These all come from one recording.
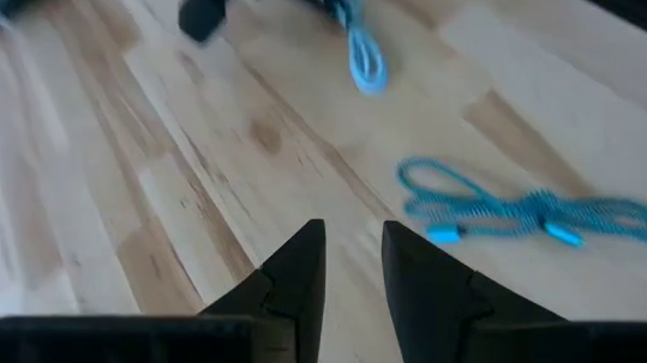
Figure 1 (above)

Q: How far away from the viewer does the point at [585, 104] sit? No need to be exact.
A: 262 mm
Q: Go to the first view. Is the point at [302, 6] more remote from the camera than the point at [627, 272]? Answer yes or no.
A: yes
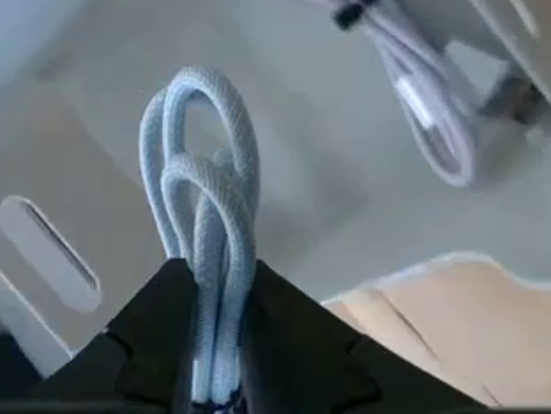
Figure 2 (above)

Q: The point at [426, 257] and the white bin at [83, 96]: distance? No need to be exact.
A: 159 mm
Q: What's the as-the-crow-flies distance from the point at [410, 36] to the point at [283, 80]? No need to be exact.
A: 51 mm
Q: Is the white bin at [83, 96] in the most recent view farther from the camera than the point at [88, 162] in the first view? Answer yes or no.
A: no
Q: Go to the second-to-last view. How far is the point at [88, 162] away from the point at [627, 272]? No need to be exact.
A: 420 mm
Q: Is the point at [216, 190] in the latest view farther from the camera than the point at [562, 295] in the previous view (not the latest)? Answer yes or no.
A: no
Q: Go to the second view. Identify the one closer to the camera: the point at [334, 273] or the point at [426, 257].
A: the point at [426, 257]
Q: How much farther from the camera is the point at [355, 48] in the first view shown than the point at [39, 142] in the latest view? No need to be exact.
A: 81 mm
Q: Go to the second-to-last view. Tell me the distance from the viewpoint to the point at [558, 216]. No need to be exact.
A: 229 mm
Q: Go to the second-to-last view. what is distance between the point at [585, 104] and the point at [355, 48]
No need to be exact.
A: 171 mm
